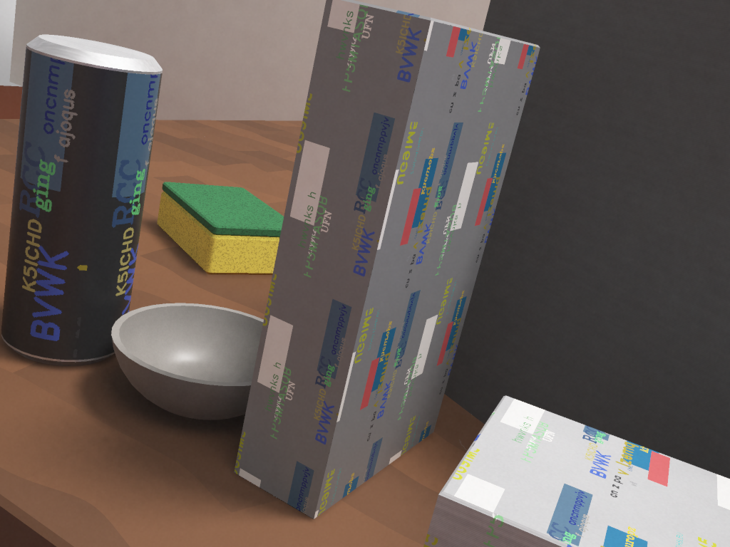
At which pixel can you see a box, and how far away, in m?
(378, 246), 0.253 m

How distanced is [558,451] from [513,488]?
0.099 ft

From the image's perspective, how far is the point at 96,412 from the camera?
320 millimetres

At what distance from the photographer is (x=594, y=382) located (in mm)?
334

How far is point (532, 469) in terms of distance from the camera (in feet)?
0.702

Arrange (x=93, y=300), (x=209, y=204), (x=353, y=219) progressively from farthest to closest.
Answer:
(x=209, y=204) > (x=93, y=300) > (x=353, y=219)

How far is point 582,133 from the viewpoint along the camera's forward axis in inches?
13.30

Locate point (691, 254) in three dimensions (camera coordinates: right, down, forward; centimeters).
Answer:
(12.1, -0.7, 29.9)

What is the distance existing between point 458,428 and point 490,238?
90mm

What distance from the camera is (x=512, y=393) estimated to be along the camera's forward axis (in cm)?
37.0

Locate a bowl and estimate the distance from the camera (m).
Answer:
(190,355), 0.369 m

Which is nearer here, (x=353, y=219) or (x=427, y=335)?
(x=353, y=219)

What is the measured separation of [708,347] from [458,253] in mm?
98

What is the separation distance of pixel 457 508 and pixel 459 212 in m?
0.134

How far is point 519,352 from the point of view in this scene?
1.205ft

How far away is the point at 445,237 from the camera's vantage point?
298mm

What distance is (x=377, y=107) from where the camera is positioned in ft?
0.806

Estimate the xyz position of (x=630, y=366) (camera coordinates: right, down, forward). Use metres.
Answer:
(0.105, 0.037, 0.320)

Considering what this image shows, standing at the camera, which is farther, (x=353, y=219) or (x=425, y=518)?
(x=425, y=518)
